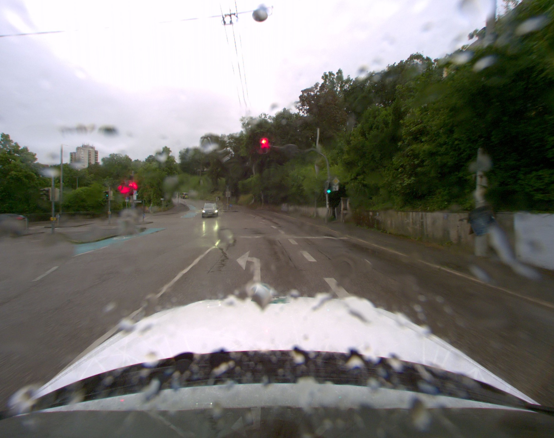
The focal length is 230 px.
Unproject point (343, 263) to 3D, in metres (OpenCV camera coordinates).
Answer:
(1.88, 1.23, 6.85)

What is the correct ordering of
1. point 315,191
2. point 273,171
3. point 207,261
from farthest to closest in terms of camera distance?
point 273,171
point 315,191
point 207,261

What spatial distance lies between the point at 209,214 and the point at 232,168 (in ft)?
127

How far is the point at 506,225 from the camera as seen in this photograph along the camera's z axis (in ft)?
23.3

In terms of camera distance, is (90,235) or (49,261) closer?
(49,261)

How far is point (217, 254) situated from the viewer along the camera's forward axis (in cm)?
747

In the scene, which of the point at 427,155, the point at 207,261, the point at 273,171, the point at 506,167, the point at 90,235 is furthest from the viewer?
the point at 273,171

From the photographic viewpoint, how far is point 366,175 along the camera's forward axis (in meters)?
16.4

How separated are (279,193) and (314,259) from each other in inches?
1172

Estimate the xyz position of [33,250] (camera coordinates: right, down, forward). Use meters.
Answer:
(-10.32, 1.32, 9.55)

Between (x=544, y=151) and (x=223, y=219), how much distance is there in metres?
21.2

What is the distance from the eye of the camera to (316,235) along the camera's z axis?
12802mm

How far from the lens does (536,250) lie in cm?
640

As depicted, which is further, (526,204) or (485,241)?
(485,241)

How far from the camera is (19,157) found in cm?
2694

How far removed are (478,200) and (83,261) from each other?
40.3 feet

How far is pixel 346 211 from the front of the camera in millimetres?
18789

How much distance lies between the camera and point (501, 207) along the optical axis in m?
7.24

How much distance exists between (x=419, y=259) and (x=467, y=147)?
12.2 ft

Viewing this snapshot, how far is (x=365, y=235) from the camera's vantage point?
40.3 feet

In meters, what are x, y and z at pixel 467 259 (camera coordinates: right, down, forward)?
(5.55, 1.15, 7.19)

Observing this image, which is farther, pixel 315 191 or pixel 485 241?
pixel 315 191

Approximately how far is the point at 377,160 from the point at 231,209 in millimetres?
31378
